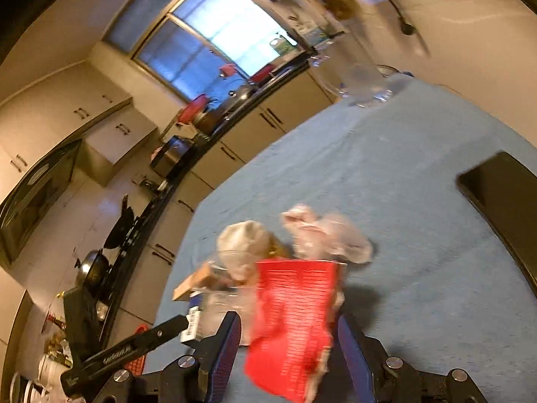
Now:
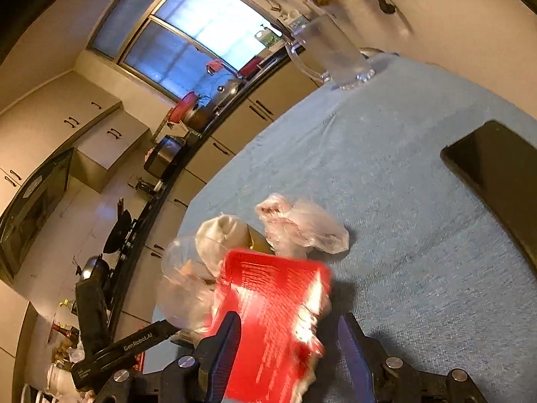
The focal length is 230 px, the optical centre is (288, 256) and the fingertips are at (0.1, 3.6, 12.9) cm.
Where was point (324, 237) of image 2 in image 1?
[349, 247]
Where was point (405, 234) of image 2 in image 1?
[423, 250]
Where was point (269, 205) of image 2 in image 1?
[296, 214]
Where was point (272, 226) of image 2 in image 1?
[302, 232]
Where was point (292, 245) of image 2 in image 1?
[320, 253]
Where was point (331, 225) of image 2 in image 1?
[356, 237]
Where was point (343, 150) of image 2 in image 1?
[363, 167]
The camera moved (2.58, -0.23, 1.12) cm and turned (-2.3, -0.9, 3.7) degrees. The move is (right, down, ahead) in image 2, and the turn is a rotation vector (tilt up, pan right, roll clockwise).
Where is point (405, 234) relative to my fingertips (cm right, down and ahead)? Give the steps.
Same point in image 1: (423, 250)
Lens distortion: too large to triangulate
Depth by eye ≈ 14.8 cm
Right of the camera ≈ 8.3 cm
Down from the camera ≈ -1.5 cm
From the fingertips = (right, down, depth) - fingertips = (8.3, -1.5, 14.8) - (0.1, 3.6, 12.9) = (8.2, -5.1, 1.9) cm
Between the fingers? no
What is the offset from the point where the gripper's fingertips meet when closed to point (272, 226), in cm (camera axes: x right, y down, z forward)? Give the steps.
Same point in image 1: (302, 232)
Lens distortion: small
Without the rotation = (302, 232) rotated by (2.3, 0.9, -3.7) degrees = (304, 222)
Parallax in x = 304 - 272 = 32 px
Pixels from centre = 304 - 288 = 16 px
Depth = (focal length · move right - pixels from centre · move ahead) / parallax = (230 · 2.58 - 16 · 1.12) / 32 = (593.4 - 17.92) / 32 = 575.48 / 32 = 18.0 cm
Right of the camera = (x - centre x) · depth / focal length = (272 - 288) · 18.0 / 230 = -1.3 cm
Down from the camera = (y - centre y) · depth / focal length = (226 - 256) · 18.0 / 230 = -2.3 cm
From the fingertips = (right, down, depth) - fingertips = (-1.3, -2.3, 18.0) - (0.1, 3.6, 12.9) = (-1.4, -5.9, 5.1) cm
Between the fingers? no
